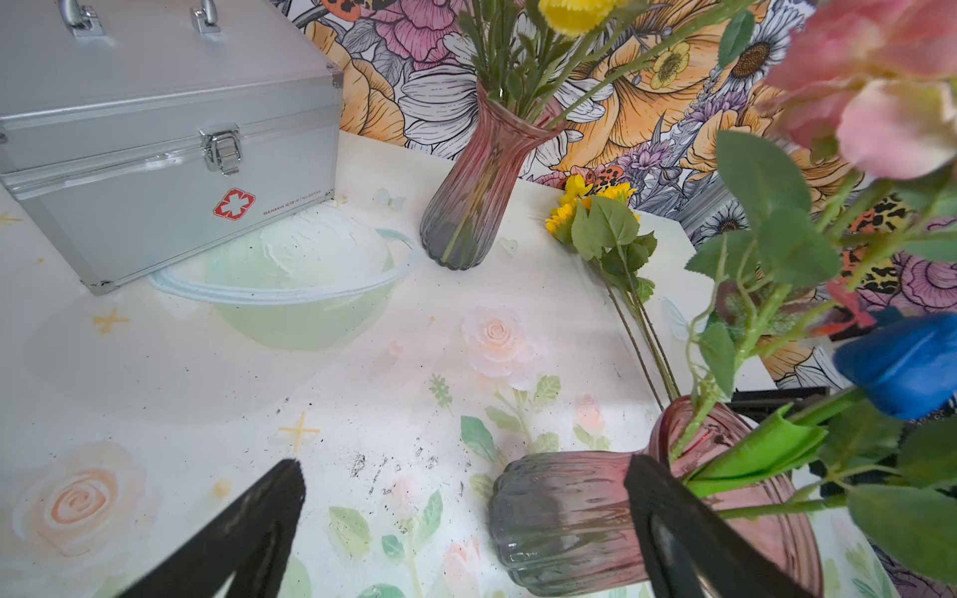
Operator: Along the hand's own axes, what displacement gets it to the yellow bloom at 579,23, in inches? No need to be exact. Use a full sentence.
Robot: It's 2 inches right, 5 inches up and 5 inches forward in the gripper's frame.
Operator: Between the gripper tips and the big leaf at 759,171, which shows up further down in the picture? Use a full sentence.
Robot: In the picture, the gripper tips appear further down.
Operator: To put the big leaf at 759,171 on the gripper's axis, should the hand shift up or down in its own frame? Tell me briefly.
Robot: Move up.
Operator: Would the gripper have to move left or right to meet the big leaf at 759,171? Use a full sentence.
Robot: Relative to the gripper, the big leaf at 759,171 is on the right.
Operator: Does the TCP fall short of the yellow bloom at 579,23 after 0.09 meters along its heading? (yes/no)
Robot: Yes.
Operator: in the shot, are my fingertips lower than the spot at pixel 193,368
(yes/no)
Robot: Yes.
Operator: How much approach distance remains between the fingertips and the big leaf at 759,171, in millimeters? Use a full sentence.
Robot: The approach-axis offset between the TCP and the big leaf at 759,171 is 79 millimeters.
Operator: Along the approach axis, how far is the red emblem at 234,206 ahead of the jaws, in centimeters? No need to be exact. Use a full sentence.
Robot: In the pointing direction, the distance still to close between the jaws and the red emblem at 234,206 is 28 centimeters.
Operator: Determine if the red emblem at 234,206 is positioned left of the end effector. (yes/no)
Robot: Yes.
